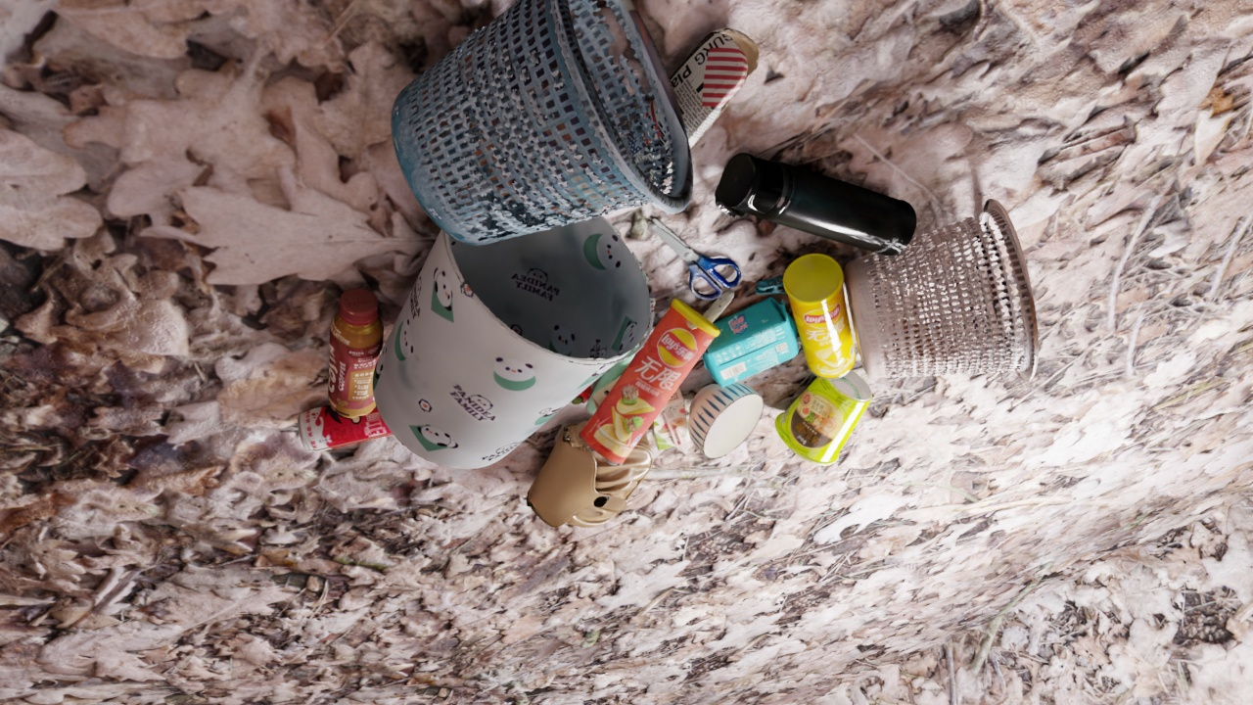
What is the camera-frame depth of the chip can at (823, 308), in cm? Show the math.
Opposite edges: (808, 254), (830, 378)
Actual span across the view: about 16.5 cm
Span in pixels = sqrt((830 - 808)^2 + (378 - 254)^2) = 126 px
Focal length: about 900 px
Distance = focal length * actual span / span in pixels = 900 * 16.5 / 126 = 117.9 cm
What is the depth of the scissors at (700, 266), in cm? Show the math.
Opposite edges: (655, 217), (708, 301)
Actual span across the view: about 11.7 cm
Span in pixels = sqrt((708 - 655)^2 + (301 - 217)^2) = 99 px
Distance = focal length * actual span / span in pixels = 900 * 11.7 / 99 = 106.4 cm
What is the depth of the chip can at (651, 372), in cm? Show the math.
Opposite edges: (713, 306), (603, 459)
Actual span across the view: about 23.6 cm
Span in pixels = sqrt((713 - 603)^2 + (459 - 306)^2) = 188 px
Distance = focal length * actual span / span in pixels = 900 * 23.6 / 188 = 113.0 cm
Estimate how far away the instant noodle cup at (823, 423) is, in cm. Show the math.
Opposite edges: (864, 379), (794, 452)
Actual span across the view: about 15.0 cm
Span in pixels = sqrt((864 - 794)^2 + (452 - 379)^2) = 101 px
Distance = focal length * actual span / span in pixels = 900 * 15.0 / 101 = 133.7 cm
